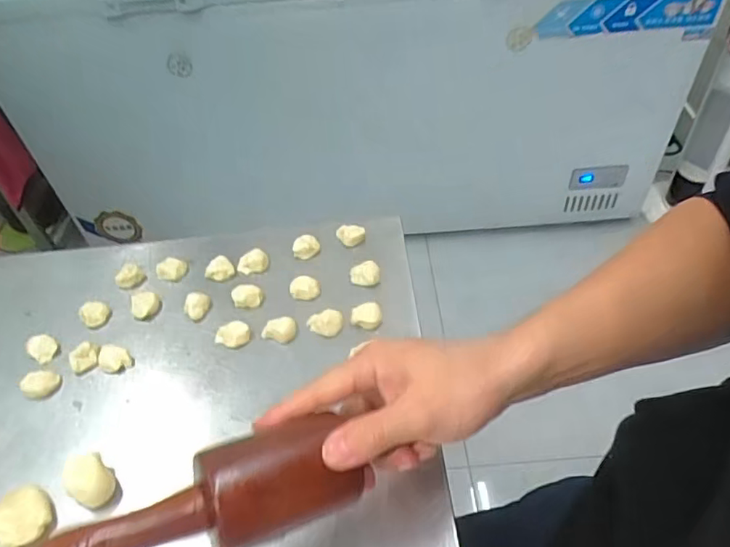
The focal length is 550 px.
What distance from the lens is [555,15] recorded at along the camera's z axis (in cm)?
130.8

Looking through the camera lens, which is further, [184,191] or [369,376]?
[184,191]

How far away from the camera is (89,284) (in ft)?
1.906

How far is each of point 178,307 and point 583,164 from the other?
56.83 inches

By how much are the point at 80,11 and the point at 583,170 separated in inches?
55.12

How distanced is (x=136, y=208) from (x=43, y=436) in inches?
57.41

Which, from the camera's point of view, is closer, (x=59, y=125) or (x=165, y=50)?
(x=165, y=50)

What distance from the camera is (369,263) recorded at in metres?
0.544

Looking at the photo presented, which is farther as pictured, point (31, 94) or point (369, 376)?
point (31, 94)

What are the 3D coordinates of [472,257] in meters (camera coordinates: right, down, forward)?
(0.336, -0.051, 1.725)

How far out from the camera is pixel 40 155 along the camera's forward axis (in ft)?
4.961

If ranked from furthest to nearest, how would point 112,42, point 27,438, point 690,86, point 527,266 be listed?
point 527,266 > point 690,86 > point 112,42 > point 27,438

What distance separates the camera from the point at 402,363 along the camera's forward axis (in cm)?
33.6

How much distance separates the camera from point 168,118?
1534 mm

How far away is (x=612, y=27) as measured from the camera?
134.0cm

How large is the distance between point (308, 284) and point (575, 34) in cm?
115.8

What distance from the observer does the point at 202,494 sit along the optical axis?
12.03 inches

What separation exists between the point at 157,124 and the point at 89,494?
4.386 ft

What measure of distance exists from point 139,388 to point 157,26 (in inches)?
41.04

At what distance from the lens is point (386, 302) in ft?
1.975

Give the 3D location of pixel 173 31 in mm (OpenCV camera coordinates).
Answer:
(-434, -550, 1257)

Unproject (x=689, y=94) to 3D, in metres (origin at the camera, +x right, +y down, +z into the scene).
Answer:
(0.870, -0.479, 1.481)

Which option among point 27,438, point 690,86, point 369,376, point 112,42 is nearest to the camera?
point 369,376
